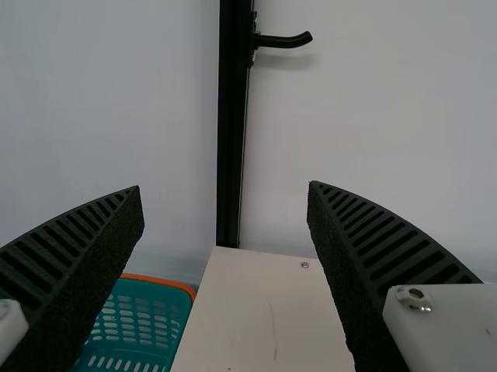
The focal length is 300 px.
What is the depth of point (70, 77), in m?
0.481
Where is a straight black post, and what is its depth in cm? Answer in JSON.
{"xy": [231, 116], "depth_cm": 45.1}
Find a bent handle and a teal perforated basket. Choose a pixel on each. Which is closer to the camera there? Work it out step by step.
Bent handle: pixel (284, 42), depth ≈ 40.5 cm
Teal perforated basket: pixel (139, 311), depth ≈ 56.5 cm
Depths: 40.5 < 56.5
Closer: bent handle
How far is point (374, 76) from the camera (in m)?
0.447
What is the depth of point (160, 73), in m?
0.465
